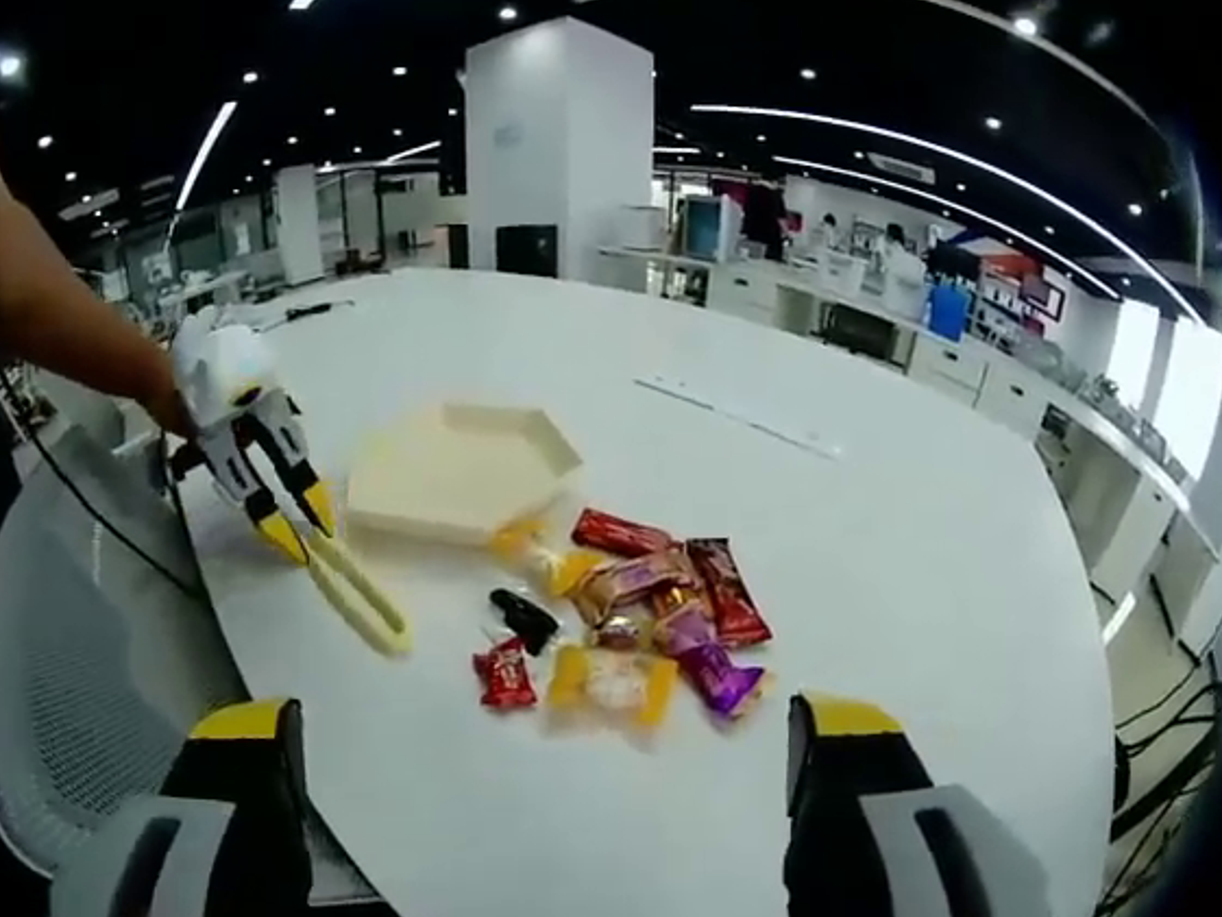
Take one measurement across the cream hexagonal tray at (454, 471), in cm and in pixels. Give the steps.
True span ≈ 19.7 cm
Opposite edges: (354, 465), (565, 482)
Span in the image = √((565 − 354)² + (482 − 465)²) = 212 px
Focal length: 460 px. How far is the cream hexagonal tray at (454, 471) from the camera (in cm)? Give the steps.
Depth = focal length × true span ÷ span in the image = 460 × 19.7 ÷ 212 = 42.7 cm
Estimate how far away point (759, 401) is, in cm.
59.0
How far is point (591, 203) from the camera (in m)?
2.658
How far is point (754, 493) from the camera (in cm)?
41.3
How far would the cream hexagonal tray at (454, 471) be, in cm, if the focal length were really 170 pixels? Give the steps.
Depth = focal length × true span ÷ span in the image = 170 × 19.7 ÷ 212 = 15.8 cm
